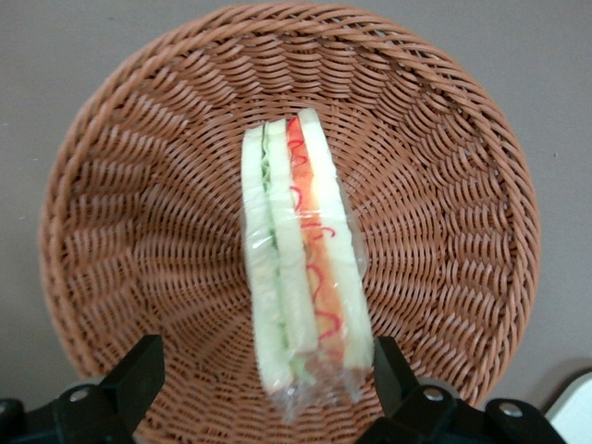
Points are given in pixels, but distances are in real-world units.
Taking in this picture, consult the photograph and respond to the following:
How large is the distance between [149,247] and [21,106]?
127mm

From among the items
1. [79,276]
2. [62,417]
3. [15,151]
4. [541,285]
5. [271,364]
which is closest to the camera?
[62,417]

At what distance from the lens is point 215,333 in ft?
0.853

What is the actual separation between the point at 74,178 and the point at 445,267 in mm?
245

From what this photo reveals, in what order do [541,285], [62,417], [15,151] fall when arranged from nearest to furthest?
[62,417], [15,151], [541,285]

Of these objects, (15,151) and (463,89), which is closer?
(463,89)

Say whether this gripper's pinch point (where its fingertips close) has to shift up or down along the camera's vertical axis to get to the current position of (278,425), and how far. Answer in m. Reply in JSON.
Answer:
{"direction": "down", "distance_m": 0.091}

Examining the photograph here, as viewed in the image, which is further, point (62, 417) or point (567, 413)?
point (567, 413)

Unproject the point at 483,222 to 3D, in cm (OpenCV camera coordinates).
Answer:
(11.6, -0.3, 22.5)

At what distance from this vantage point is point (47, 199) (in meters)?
0.202

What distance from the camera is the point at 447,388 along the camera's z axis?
0.109m

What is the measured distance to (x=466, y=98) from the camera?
19.3 cm

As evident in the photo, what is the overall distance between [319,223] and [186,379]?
168 millimetres

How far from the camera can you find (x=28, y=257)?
0.258 m

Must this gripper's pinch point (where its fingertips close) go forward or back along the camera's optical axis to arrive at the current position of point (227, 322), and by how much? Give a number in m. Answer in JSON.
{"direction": "forward", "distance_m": 0.096}

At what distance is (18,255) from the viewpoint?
0.258 meters

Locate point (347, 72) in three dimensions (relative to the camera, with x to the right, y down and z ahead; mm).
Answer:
(29, -92, 213)

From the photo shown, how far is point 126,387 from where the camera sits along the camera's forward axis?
116 millimetres

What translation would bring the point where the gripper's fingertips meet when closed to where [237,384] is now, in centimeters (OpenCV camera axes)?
(-3.4, 6.5, 10.3)

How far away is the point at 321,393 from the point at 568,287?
238mm

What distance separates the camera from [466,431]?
97 mm

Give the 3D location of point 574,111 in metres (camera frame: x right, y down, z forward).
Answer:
(0.196, -0.082, 0.254)

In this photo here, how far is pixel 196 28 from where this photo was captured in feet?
0.615

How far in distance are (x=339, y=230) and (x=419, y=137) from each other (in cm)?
10.6

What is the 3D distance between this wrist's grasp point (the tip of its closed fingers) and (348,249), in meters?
0.055

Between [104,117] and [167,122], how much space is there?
0.038m

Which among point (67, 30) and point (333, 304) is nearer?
point (333, 304)
